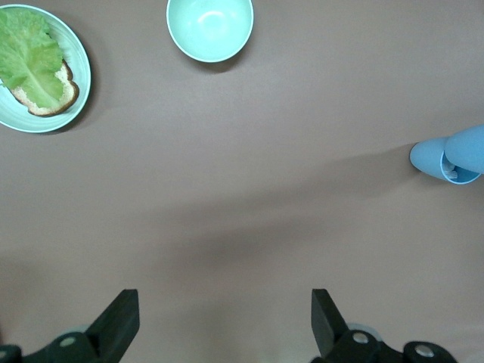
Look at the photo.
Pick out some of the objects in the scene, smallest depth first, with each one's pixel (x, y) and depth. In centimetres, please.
- blue cup: [465, 148]; 41.0 cm
- green lettuce leaf: [30, 59]; 47.3 cm
- blue cup: [429, 156]; 49.6 cm
- bread slice: [70, 94]; 49.8 cm
- mint green bowl: [207, 31]; 50.0 cm
- mint green plate: [13, 114]; 50.6 cm

